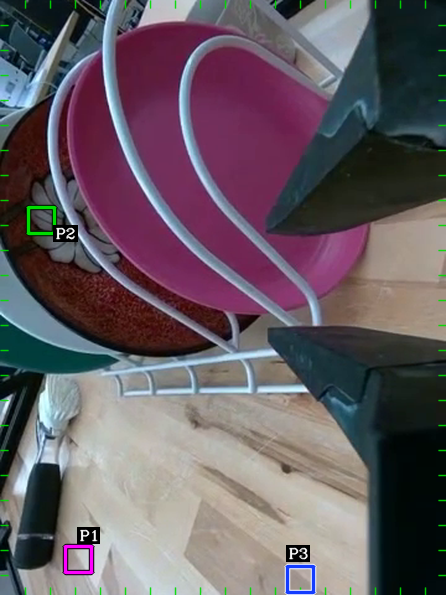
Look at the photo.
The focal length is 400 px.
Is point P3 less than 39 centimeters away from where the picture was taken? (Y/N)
Y
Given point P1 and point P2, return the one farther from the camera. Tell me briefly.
Of point P1 and point P2, the camera is farther from point P1.
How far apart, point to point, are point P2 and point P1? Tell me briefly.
Point P2 and point P1 sit about 35.7 centimeters from each other.
